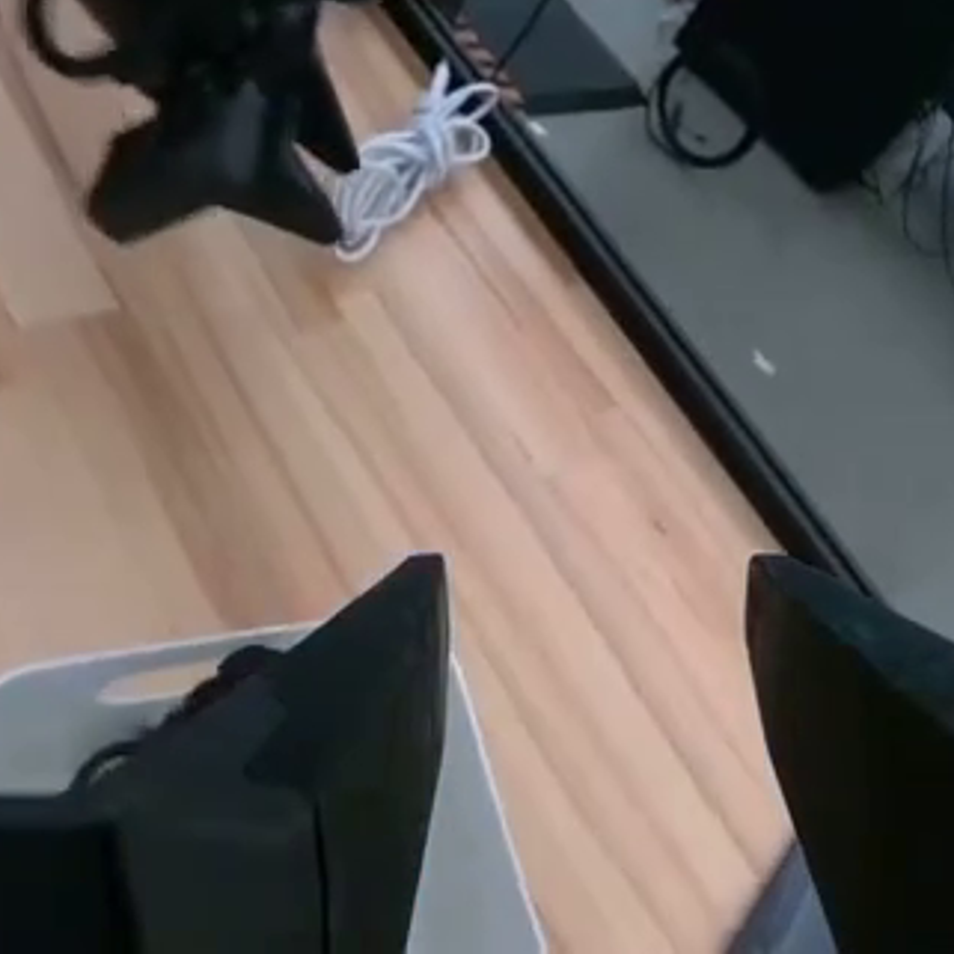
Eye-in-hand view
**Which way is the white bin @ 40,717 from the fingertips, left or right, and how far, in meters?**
Left: 0.135 m

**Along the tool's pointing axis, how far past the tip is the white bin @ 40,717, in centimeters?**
Approximately 10.9 cm

